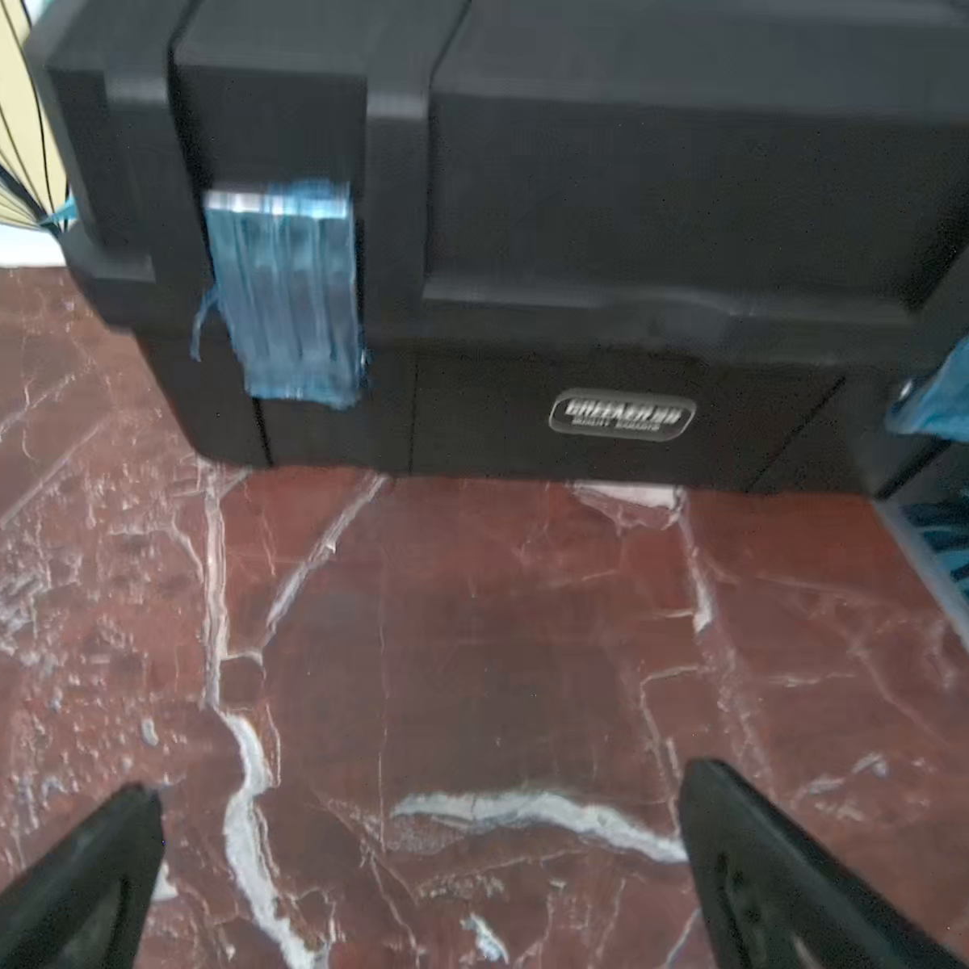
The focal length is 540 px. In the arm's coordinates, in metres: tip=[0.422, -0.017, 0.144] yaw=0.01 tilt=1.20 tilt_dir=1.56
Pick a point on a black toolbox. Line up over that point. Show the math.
Black toolbox: pixel (581, 250)
Where the gripper would land: (409, 889)
Error right in the image ≈ 0.049 m
Error up in the image ≈ 0.142 m
Image right, in the arm's axes = (cos(yaw), sin(yaw)) = (cos(0.01), sin(0.01)) = (1.000, 0.010)
Image up, in the arm's axes = (-sin(yaw), cos(yaw)) = (-0.010, 1.000)
Move = error right · image right + error up · image up = 0.049 · (1.000, 0.010) + 0.142 · (-0.010, 1.000) = (0.048, 0.142) m
Goal = tip + move = (0.422, -0.017) + (0.048, 0.142) = (0.470, 0.125) m
Distance to move = √(0.048² + 0.142²) = 0.150 m
Lined up to begin with (within 0.02 m)? 0.150 ≥ 0.02, so no
